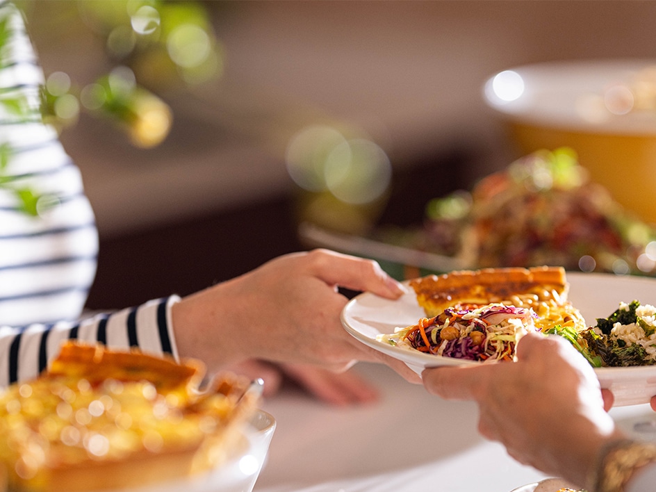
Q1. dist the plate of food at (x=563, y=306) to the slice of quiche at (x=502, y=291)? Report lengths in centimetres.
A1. 4.4

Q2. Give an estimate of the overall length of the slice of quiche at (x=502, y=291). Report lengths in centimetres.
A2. 11.0

